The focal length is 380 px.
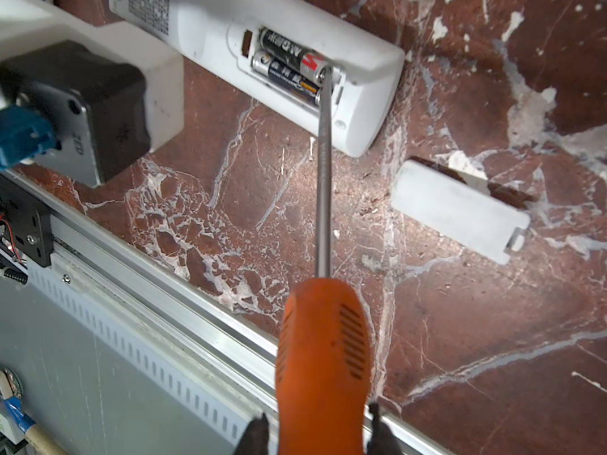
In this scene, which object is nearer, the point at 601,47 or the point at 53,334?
the point at 601,47

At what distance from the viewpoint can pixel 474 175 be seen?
171 millimetres

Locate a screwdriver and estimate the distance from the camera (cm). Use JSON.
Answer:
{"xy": [321, 347], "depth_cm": 8.4}

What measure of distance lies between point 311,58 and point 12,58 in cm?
10.9

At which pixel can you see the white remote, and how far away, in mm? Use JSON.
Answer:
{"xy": [206, 11], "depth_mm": 192}

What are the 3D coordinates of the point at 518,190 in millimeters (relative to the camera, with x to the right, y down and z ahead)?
(94, -15, 164)

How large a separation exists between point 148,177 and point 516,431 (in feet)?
0.921

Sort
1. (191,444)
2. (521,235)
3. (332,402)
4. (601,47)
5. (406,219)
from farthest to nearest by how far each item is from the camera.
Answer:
(191,444), (406,219), (521,235), (601,47), (332,402)

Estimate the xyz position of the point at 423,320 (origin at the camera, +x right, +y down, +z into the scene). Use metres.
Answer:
(0.066, 0.048, 0.210)

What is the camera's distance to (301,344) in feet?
0.278

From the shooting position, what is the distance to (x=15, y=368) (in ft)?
1.931

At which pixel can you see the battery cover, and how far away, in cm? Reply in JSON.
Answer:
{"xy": [460, 212], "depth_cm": 17.2}

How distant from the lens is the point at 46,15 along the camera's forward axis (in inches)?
4.73

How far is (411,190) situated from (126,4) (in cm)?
19.0

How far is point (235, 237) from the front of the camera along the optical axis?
0.263 m

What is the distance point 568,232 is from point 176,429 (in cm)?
37.9

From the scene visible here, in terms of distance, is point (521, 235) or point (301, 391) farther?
point (521, 235)

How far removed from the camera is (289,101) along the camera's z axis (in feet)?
0.608

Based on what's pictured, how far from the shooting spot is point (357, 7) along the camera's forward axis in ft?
0.570

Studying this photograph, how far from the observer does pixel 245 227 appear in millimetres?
255
